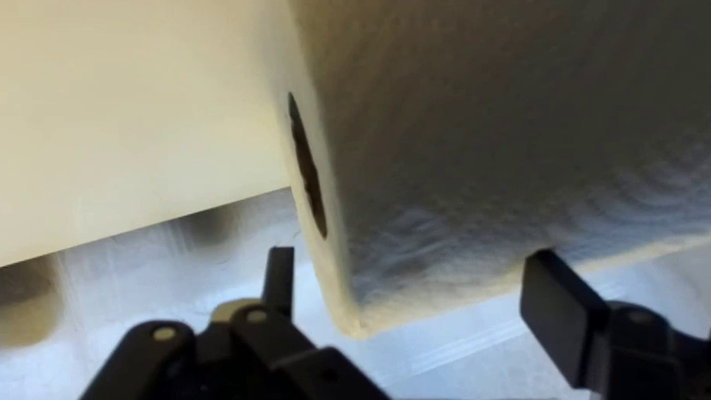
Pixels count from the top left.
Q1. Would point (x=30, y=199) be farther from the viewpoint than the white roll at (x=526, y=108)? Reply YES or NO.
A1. YES

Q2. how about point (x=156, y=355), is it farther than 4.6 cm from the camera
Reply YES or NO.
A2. YES

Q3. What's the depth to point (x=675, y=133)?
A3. 14.1 cm

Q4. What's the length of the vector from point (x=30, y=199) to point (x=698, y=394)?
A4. 21.0 cm

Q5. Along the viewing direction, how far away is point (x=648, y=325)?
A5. 12.3 cm

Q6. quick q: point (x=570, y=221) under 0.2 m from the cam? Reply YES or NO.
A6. YES

